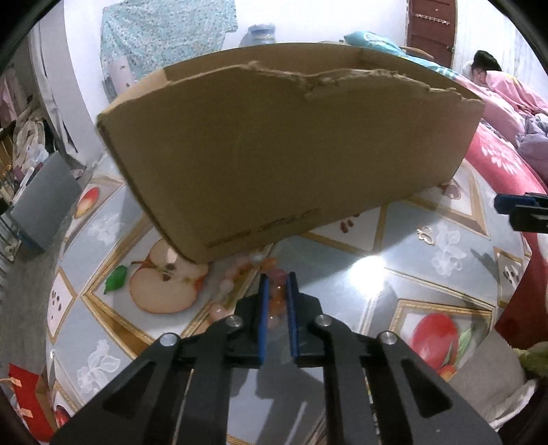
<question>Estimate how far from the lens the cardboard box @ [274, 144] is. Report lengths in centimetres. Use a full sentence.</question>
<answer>Relative to the camera, the cardboard box @ [274, 144] sits at a depth of 8.3cm.</answer>
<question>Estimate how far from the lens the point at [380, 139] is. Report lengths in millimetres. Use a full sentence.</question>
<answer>The point at [380, 139] lies at roughly 99mm from the camera.</answer>
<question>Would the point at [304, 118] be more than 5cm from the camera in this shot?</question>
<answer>Yep</answer>
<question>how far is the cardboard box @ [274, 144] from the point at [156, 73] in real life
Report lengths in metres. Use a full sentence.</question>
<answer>distance from the point at [156, 73] to the cardboard box @ [274, 144] is roughly 0.174m</answer>
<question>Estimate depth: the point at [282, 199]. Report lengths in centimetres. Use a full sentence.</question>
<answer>Measured from the camera, the point at [282, 199] is 11.4cm away.</answer>
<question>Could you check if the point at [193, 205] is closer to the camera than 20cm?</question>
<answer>Yep</answer>
